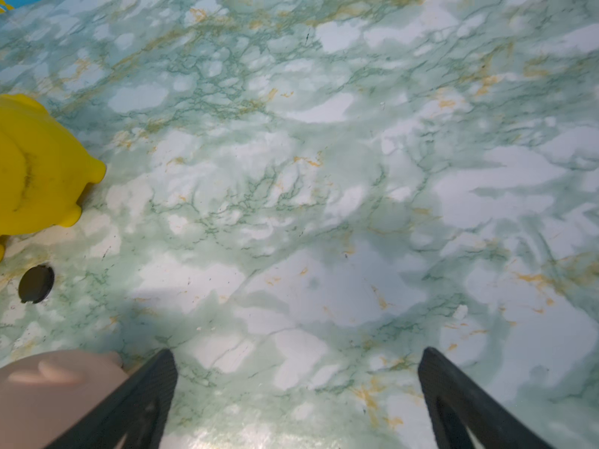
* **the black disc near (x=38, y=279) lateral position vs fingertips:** left 0.25m
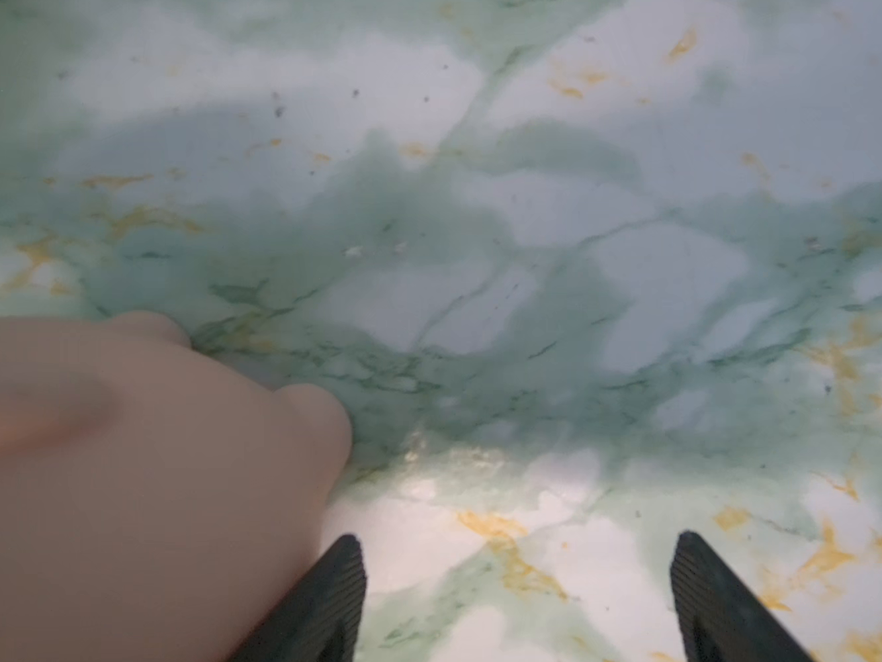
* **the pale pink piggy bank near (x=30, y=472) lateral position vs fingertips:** left 0.06m
